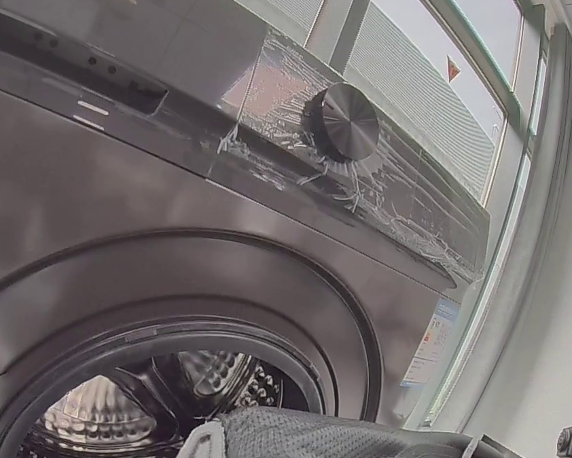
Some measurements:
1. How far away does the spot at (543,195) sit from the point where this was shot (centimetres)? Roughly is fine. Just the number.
198
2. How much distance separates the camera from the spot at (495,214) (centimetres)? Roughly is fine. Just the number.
197
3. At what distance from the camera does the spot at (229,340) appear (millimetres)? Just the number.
255
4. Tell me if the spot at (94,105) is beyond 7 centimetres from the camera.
Yes
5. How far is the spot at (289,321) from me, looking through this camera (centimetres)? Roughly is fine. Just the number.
29
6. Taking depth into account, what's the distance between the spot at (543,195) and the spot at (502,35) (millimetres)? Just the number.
967
